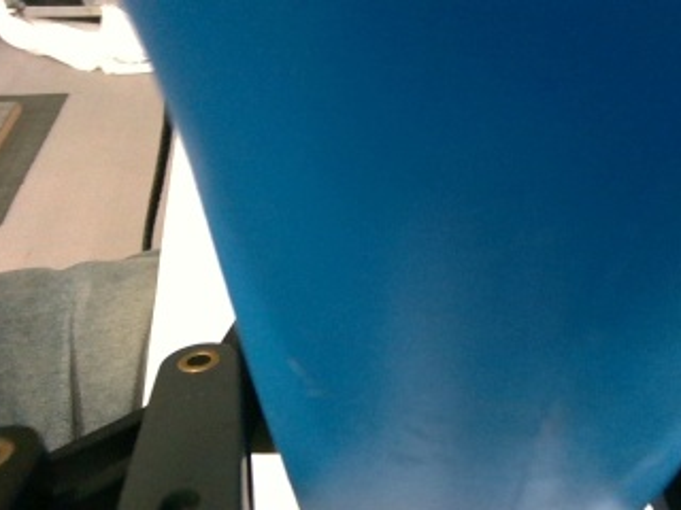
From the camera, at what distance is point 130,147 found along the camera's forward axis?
4.699ft

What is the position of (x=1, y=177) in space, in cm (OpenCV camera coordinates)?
(-92.9, -21.4, 135.4)

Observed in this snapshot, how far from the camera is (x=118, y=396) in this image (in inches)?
13.96

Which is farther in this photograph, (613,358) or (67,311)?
(67,311)

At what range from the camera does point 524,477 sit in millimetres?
65

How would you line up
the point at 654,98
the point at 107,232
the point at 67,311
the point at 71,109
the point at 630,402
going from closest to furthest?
1. the point at 654,98
2. the point at 630,402
3. the point at 67,311
4. the point at 107,232
5. the point at 71,109

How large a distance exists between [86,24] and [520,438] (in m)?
2.13

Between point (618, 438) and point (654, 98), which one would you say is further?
point (618, 438)

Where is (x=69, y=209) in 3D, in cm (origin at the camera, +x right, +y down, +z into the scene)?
(-70.3, -12.0, 126.9)

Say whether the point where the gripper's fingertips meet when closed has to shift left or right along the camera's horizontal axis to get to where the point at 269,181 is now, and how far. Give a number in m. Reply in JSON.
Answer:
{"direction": "left", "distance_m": 0.026}

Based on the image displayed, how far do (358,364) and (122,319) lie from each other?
369 millimetres

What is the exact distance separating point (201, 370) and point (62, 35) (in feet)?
6.78

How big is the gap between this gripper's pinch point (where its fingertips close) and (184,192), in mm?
226

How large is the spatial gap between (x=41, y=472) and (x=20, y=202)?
1467mm

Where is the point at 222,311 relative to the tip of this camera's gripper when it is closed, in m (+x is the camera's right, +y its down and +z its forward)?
(-0.078, 0.022, 0.130)

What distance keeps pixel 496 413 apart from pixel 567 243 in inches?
1.03

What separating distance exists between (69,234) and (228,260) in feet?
4.37

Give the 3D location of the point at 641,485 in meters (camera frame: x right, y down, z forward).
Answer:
(0.045, 0.035, 0.065)

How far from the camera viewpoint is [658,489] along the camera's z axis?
2.61 inches

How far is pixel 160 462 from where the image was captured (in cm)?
6.3

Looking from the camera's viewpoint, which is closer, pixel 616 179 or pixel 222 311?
pixel 616 179

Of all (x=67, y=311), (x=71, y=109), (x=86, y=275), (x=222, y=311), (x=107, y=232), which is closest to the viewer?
(x=222, y=311)

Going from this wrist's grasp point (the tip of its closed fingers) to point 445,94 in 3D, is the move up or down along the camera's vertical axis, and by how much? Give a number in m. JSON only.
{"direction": "up", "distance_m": 0.019}

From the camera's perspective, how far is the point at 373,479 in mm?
70

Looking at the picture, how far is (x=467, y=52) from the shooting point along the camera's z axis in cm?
3.3

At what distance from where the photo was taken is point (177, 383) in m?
0.08

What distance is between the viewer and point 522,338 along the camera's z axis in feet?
0.16
